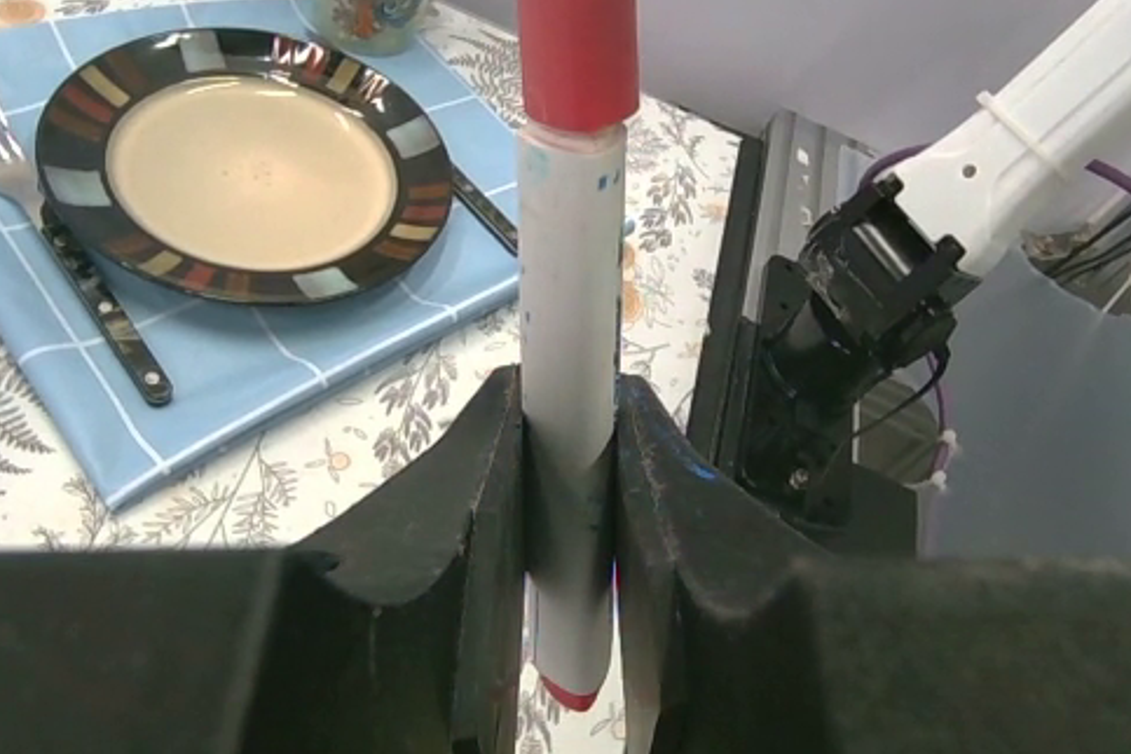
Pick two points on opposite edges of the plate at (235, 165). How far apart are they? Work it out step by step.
Physical size ~ 22.1 cm
Edge pixels: (38, 166), (450, 166)
Size in the image = 450 - 38 = 412 px
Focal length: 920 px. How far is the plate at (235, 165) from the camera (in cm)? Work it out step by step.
Distance from the camera = focal length * physical size / size in the image = 920 * 22.1 / 412 = 49.3 cm
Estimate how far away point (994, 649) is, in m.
0.032
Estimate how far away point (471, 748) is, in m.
0.066
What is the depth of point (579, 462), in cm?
11.9
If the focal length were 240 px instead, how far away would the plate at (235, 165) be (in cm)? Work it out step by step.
Distance from the camera = focal length * physical size / size in the image = 240 * 22.1 / 412 = 12.9 cm
